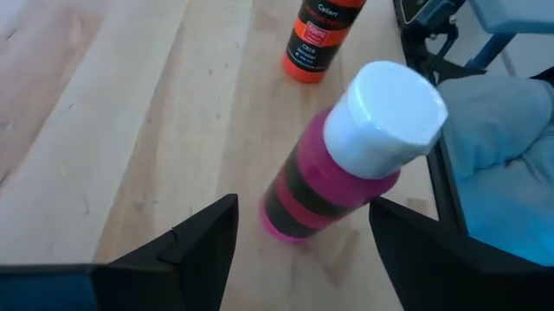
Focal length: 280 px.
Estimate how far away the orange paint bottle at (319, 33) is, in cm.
17.6
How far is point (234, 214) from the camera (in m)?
0.10
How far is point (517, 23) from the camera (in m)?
0.50
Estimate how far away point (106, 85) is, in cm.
16.1
